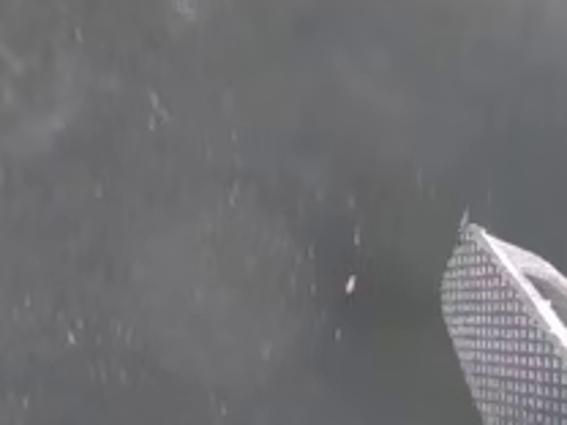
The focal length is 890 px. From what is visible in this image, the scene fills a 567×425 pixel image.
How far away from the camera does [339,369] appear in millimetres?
351

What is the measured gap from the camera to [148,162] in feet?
1.16

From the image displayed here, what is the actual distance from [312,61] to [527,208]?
106 millimetres

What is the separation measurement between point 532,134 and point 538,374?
0.992 ft

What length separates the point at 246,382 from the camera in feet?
1.11

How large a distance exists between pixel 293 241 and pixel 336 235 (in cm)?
1.8

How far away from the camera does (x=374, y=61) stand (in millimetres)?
399

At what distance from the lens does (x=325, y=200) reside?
372 mm

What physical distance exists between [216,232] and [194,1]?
10.2 centimetres

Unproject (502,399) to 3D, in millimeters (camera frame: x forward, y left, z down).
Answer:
(128, -28, 25)

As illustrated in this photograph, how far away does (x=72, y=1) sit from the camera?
0.37 meters

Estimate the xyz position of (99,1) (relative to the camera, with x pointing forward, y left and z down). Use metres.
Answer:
(0.370, 0.077, -0.088)

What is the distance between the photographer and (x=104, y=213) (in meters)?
0.34

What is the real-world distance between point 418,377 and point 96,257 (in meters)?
0.13

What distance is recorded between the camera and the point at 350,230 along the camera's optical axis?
1.217 ft

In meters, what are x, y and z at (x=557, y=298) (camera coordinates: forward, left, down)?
(0.125, -0.034, 0.011)

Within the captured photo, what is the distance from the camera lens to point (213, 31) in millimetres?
381

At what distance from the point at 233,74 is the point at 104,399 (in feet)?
0.47
